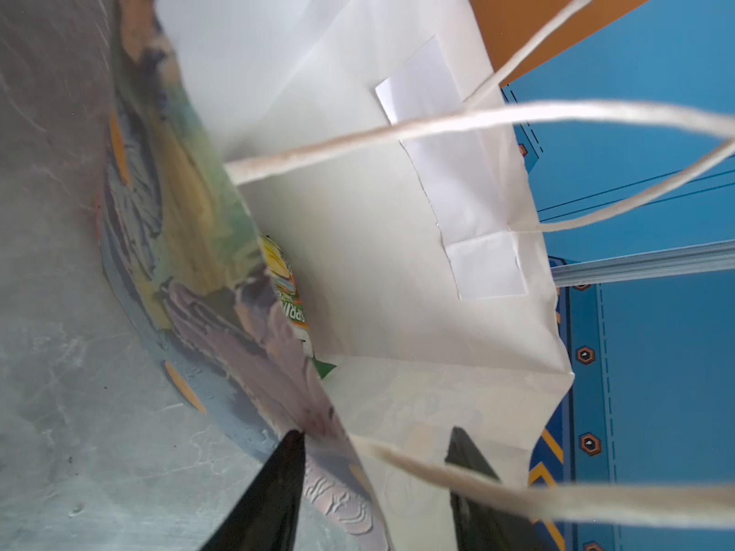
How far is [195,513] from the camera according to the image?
268 mm

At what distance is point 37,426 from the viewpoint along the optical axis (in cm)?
21.6

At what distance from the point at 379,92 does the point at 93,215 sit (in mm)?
243

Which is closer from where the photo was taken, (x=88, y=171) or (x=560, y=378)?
(x=560, y=378)

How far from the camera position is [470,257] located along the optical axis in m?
0.19

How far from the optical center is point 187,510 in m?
0.26

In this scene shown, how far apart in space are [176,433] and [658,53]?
2.331 ft

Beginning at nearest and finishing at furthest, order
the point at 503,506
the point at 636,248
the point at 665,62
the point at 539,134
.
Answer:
the point at 503,506, the point at 665,62, the point at 539,134, the point at 636,248

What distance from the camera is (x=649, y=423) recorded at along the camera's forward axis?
68.9cm

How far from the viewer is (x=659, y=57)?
1.346 feet

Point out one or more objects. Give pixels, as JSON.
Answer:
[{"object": "yellow packet", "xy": [286, 286]}]

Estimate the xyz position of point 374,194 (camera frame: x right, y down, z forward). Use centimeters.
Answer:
(0.5, -4.9, 19.9)

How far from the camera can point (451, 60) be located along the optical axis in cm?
12.0

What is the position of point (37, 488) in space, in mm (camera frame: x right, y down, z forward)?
(-216, 131, 213)

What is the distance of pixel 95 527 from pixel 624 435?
95.4 cm

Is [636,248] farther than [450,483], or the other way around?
[636,248]

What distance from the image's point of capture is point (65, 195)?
23.8 cm

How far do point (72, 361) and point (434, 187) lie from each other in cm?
27.6
